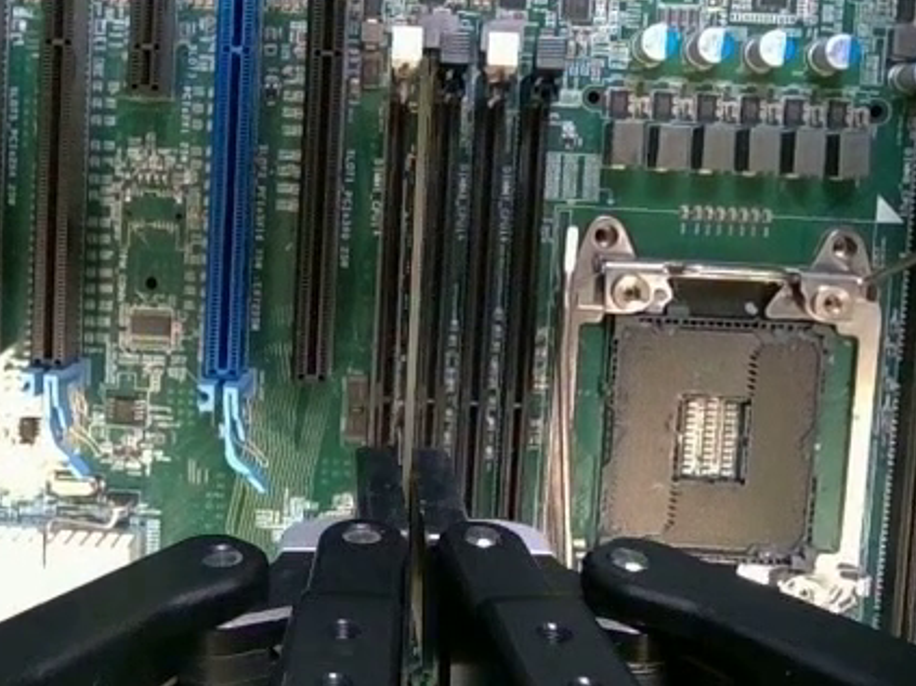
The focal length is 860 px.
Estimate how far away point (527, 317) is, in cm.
19.8
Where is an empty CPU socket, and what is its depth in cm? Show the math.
Location: (715, 429)
Endpoints: (608, 428), (814, 443)
Apparent size = sqrt((814 - 608)^2 + (443 - 428)^2) = 207 px
Actual size: about 4.9 cm
Distance from the camera = focal length * actual size / apparent size = 860 * 4.9 / 207 = 20.4 cm
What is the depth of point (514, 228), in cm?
19.9
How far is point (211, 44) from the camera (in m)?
0.200
